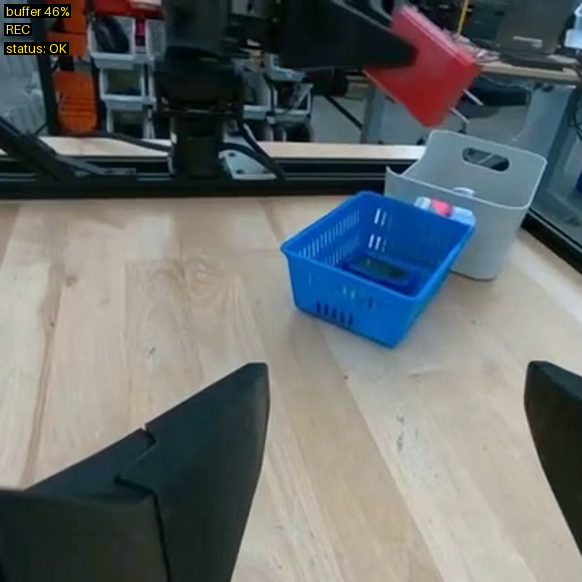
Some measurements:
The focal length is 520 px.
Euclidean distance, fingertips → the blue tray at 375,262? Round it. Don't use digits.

Thirty-nine centimetres.

